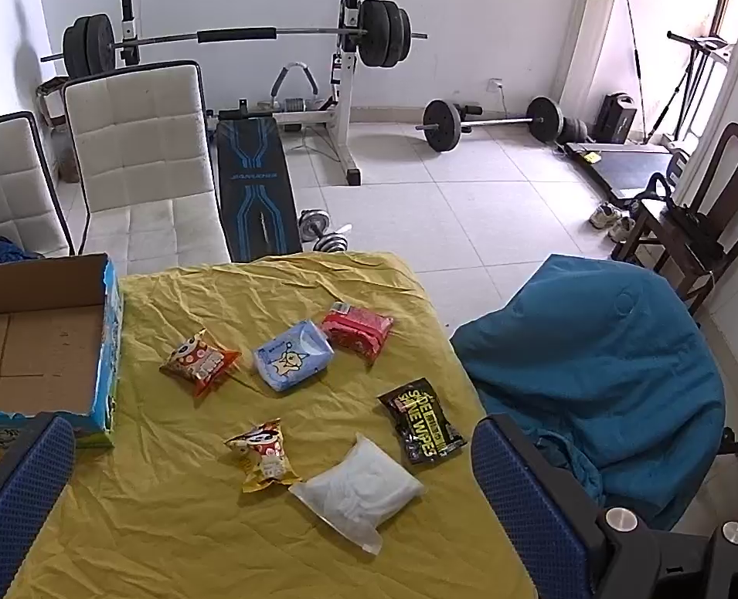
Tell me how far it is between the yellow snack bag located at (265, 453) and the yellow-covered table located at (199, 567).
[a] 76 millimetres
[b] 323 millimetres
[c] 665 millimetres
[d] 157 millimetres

[d]

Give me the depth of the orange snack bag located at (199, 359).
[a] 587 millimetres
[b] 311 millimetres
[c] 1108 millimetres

[a]

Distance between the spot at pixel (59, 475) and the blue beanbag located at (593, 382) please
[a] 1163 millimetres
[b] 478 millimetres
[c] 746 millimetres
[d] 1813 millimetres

[c]

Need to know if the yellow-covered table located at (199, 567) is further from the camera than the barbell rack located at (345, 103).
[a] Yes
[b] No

[b]

